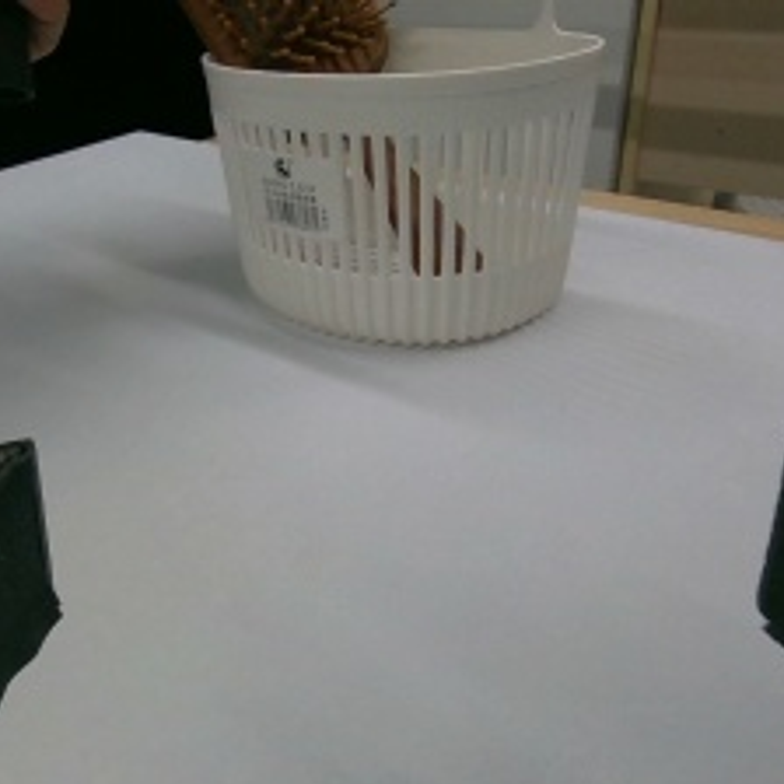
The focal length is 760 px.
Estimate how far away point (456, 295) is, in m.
0.288
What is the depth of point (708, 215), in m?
0.444
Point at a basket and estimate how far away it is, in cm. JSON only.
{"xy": [404, 166], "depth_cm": 26.0}
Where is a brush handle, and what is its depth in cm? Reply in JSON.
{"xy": [5, 47], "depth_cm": 30.5}
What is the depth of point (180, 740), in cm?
16.1
